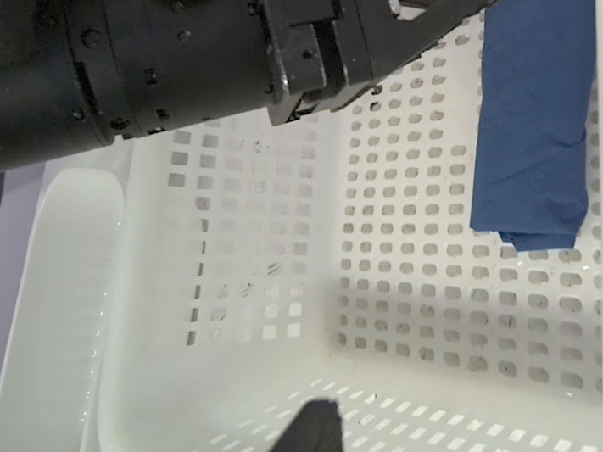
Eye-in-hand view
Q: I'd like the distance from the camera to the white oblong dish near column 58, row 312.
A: roughly 56.4 cm
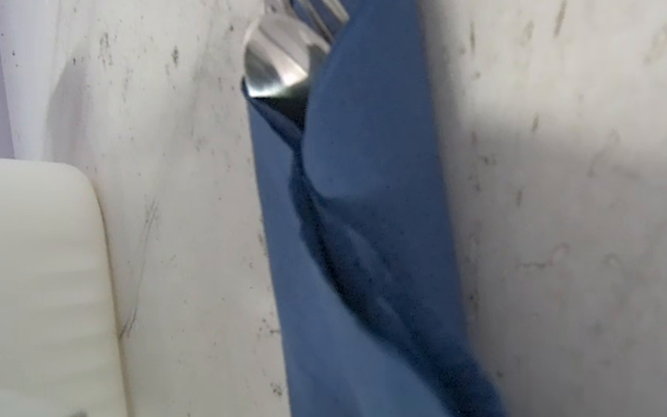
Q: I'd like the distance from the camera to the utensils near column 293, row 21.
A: roughly 10.7 cm
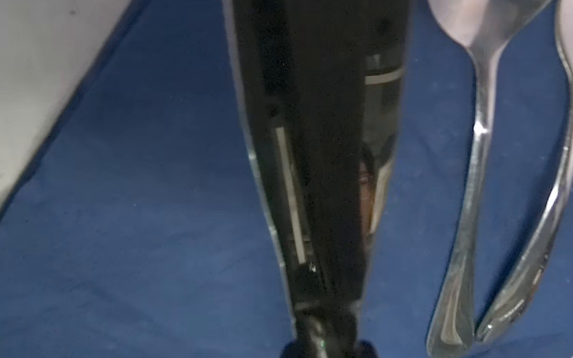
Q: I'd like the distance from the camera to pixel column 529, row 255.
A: roughly 14.3 cm
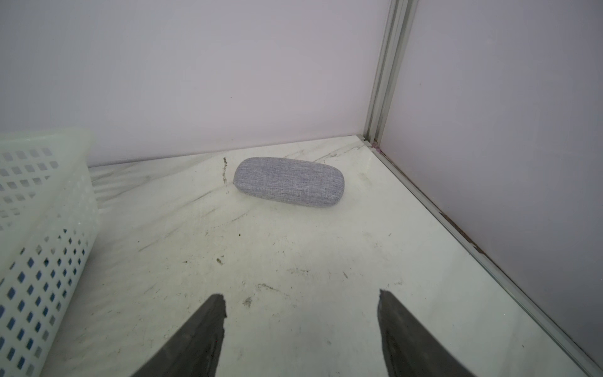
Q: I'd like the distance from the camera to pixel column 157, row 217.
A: roughly 27.5 cm
